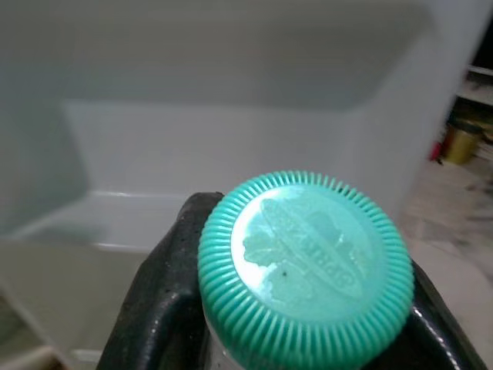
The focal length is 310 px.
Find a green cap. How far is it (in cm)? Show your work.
Position in the image: (305, 270)
Opposite edges: (199, 270), (411, 270)
Size in the image = 411 − 199 = 212 px
Actual size ≈ 4.1 cm
Distance = focal length × actual size / size in the image = 310 × 4.1 / 212 = 6.0 cm
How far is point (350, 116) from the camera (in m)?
0.221
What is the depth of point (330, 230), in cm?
6.2
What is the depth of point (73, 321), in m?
0.390
